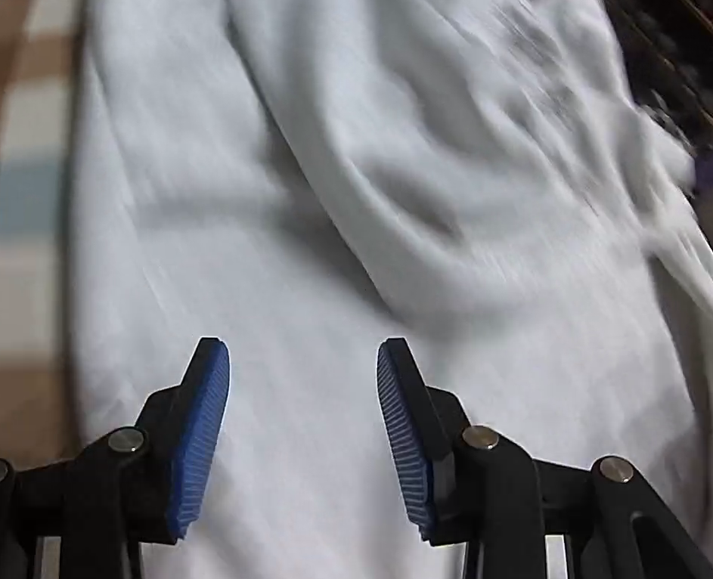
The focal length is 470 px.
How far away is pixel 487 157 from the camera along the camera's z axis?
0.22 metres

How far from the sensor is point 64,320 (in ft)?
0.56

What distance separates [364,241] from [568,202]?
0.11 m

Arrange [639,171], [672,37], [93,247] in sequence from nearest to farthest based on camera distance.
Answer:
[93,247] < [639,171] < [672,37]

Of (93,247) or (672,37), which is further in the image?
(672,37)

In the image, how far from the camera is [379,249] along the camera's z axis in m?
0.20

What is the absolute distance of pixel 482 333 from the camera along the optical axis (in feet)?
0.75

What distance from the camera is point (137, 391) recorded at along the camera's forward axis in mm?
169

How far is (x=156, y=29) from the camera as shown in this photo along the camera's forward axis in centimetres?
21.1

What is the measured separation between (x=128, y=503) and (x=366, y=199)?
0.532ft

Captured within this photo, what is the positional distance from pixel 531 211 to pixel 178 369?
0.18 meters

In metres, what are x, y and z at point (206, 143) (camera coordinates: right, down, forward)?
(-0.070, -0.068, 0.203)

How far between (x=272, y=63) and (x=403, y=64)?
0.232 ft

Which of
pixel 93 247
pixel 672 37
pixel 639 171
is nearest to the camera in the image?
pixel 93 247

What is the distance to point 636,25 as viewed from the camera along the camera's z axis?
1.15 meters

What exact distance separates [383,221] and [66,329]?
0.14 m

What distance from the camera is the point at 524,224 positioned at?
0.714 feet

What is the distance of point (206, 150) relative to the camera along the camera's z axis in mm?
203

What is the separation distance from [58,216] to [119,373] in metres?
0.08

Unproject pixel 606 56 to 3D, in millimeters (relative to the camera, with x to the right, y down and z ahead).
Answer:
(212, -180, 309)

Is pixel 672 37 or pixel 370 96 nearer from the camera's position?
pixel 370 96

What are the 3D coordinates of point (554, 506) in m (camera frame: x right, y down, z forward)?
(0.035, 0.038, 0.070)

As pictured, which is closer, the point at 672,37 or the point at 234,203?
the point at 234,203
